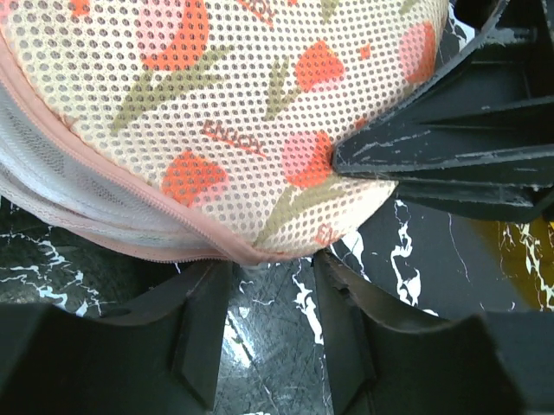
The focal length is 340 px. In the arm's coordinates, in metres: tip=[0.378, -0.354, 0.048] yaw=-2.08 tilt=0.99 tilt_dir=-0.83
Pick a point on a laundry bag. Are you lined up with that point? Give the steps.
Laundry bag: pixel (171, 127)
Going straight down, the gripper lands at: (274, 254)
Error right in the image ≈ -0.049 m
Error up in the image ≈ 0.044 m
Image right, in the arm's axes = (cos(yaw), sin(yaw)) = (cos(-2.08), sin(-2.08)) = (-0.487, -0.873)
Image up, in the arm's axes = (-sin(yaw), cos(yaw)) = (0.873, -0.487)
Move = error right × image right + error up × image up = -0.049 × (-0.487, -0.873) + 0.044 × (0.873, -0.487) = (0.062, 0.021) m
Target = tip + move = (0.378, -0.354) + (0.062, 0.021) = (0.440, -0.333) m
Distance to move = √(0.062² + 0.021²) = 0.065 m
Lined up (within 0.02 m)? 0.065 ≥ 0.02, so no
